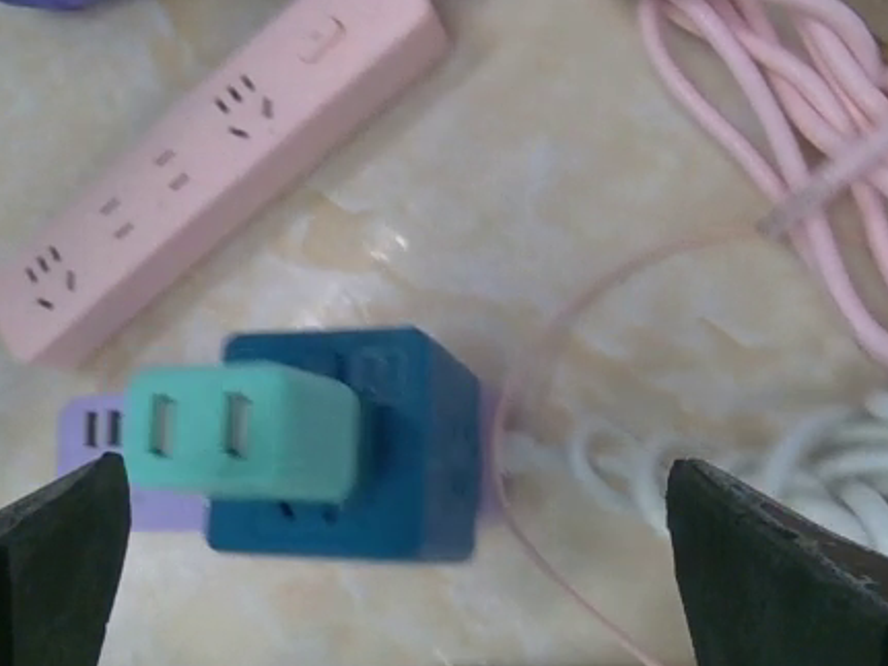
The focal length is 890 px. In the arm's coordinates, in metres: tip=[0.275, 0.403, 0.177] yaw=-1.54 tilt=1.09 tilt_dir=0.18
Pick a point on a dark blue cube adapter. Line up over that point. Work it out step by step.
Dark blue cube adapter: pixel (371, 452)
Where the gripper would land: (537, 510)
Gap right in the image ≈ -0.026 m
Gap up in the image ≈ 0.011 m
Image right, in the arm's axes = (cos(yaw), sin(yaw)) = (cos(-1.54), sin(-1.54)) = (0.031, -1.000)
Image up, in the arm's axes = (-sin(yaw), cos(yaw)) = (1.000, 0.031)
Move = gap right × image right + gap up × image up = -0.026 × (0.031, -1.000) + 0.011 × (1.000, 0.031) = (0.010, 0.026) m
Goal = tip + move = (0.275, 0.403) + (0.010, 0.026) = (0.285, 0.429) m
Length of the move = √(0.010² + 0.026²) = 0.028 m
Lined up before moving (within 0.02 m)? 0.028 ≥ 0.02, so no
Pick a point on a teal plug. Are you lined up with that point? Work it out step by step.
Teal plug: pixel (237, 436)
Where the gripper would land: (537, 510)
Gap right in the image ≈ -0.041 m
Gap up in the image ≈ 0.010 m
Image right, in the arm's axes = (cos(yaw), sin(yaw)) = (cos(-1.54), sin(-1.54)) = (0.031, -1.000)
Image up, in the arm's axes = (-sin(yaw), cos(yaw)) = (1.000, 0.031)
Move = gap right × image right + gap up × image up = -0.041 × (0.031, -1.000) + 0.010 × (1.000, 0.031) = (0.009, 0.041) m
Goal = tip + move = (0.275, 0.403) + (0.009, 0.041) = (0.284, 0.444) m
Length of the move = √(0.009² + 0.041²) = 0.042 m
Lined up (within 0.02 m)? 0.042 ≥ 0.02, so no
